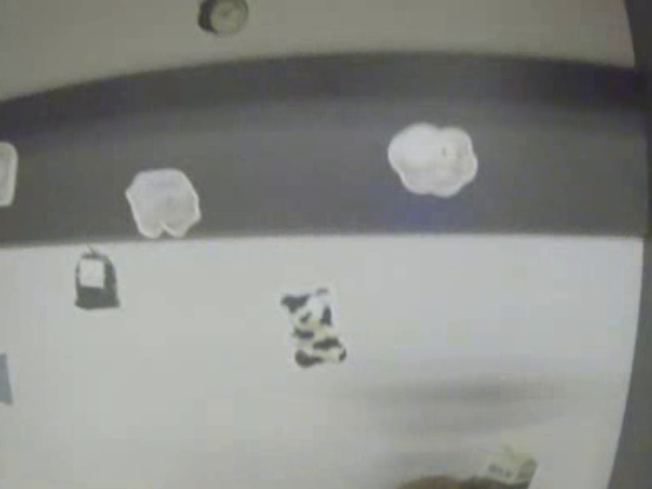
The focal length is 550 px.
[request] Say which is nearer to the lens: the spot at <22, 234> or the spot at <629, 307>.
[a] the spot at <629, 307>
[b] the spot at <22, 234>
[reply] [a] the spot at <629, 307>
[request] What depth would a depth sensor at the camera report for the spot at <295, 4>?
[a] 0.440 m
[b] 0.292 m
[reply] [b] 0.292 m
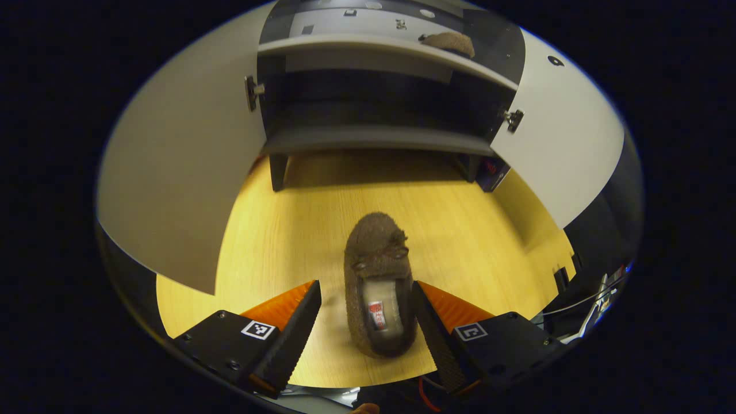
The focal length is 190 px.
[request] Say which is nearer to the lens: the spot at <367, 143> or the spot at <350, 161>.
[a] the spot at <350, 161>
[b] the spot at <367, 143>
[reply] [b] the spot at <367, 143>
[request] What depth would a depth sensor at the camera report for the spot at <286, 322>?
[a] 0.049 m
[b] 0.080 m
[reply] [b] 0.080 m
